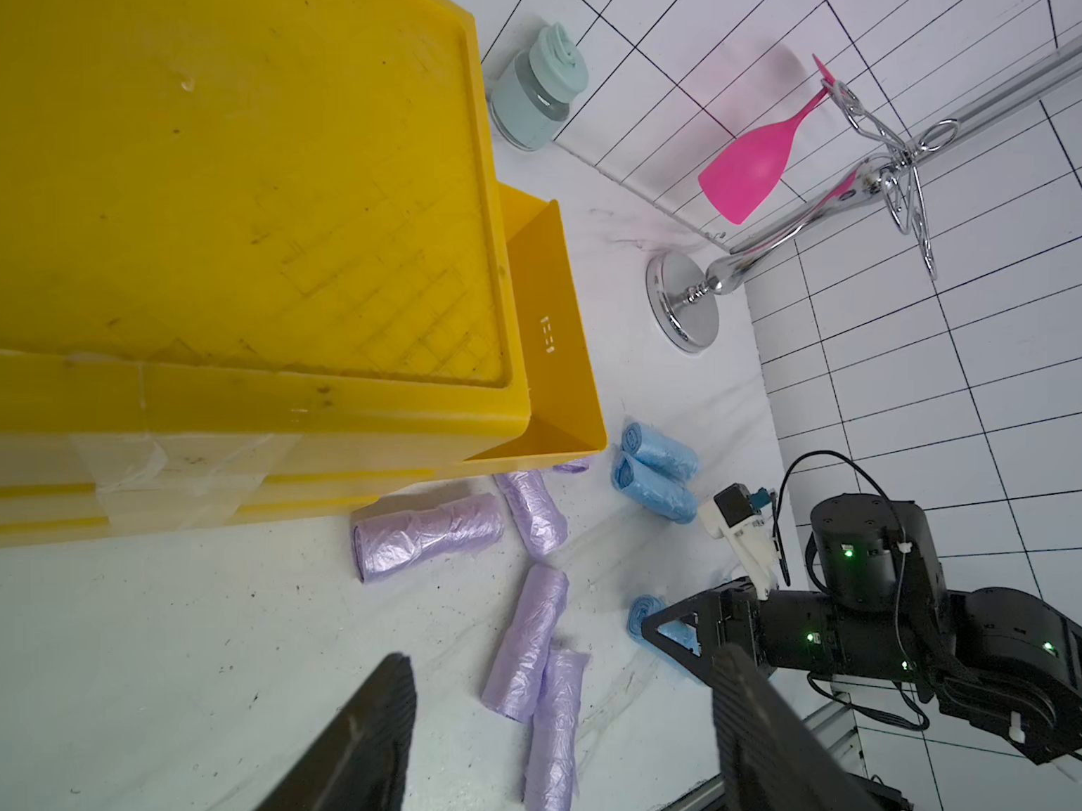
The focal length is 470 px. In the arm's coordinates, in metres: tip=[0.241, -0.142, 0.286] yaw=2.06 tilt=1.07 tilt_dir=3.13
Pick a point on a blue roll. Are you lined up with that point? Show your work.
Blue roll: at (653, 448)
Where the gripper would land if it went straight down: (253, 635)
Gap right in the image ≈ 0.348 m
Gap up in the image ≈ 0.171 m
Image right, in the arm's axes = (cos(yaw), sin(yaw)) = (cos(2.06), sin(2.06)) = (-0.470, 0.883)
Image up, in the arm's axes = (-sin(yaw), cos(yaw)) = (-0.883, -0.470)
Move = gap right × image right + gap up × image up = 0.348 × (-0.470, 0.883) + 0.171 × (-0.883, -0.470) = (-0.315, 0.227) m
New position = tip + move = (0.241, -0.142) + (-0.315, 0.227) = (-0.074, 0.085) m
Distance to move = √((-0.315)² + 0.227²) = 0.388 m
Lined up (within 0.02 m)? 0.388 ≥ 0.02, so no
